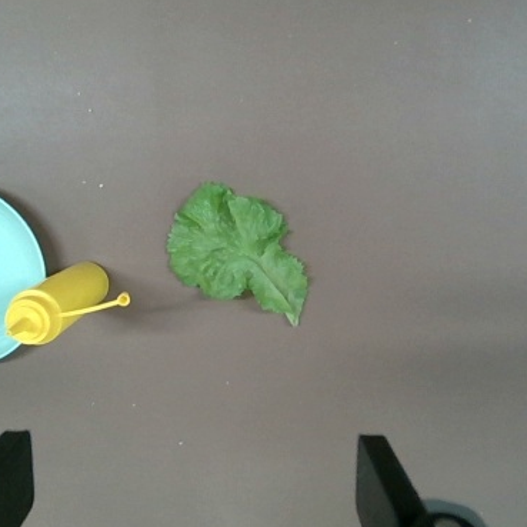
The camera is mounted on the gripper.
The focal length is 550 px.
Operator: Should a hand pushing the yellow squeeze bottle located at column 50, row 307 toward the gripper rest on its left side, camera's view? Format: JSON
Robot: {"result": "yes"}
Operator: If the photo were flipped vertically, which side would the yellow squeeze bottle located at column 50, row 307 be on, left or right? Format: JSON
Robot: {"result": "left"}
